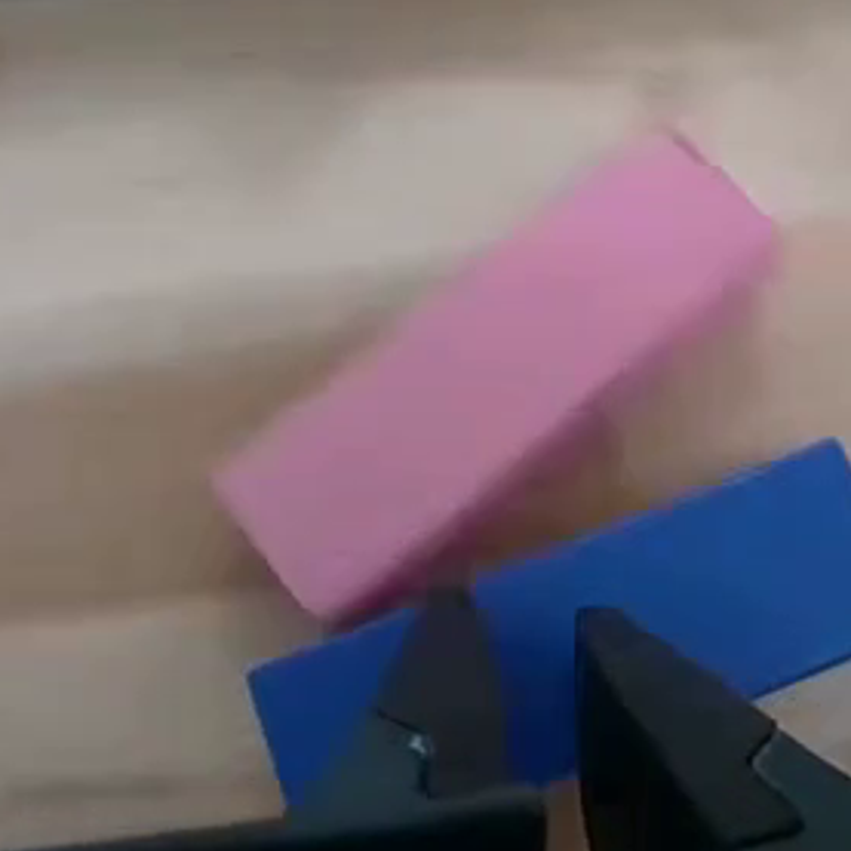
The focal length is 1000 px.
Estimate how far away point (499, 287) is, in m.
0.127
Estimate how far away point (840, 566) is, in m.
0.115
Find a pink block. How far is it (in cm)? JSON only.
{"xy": [370, 474], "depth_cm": 12.1}
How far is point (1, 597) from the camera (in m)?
0.132
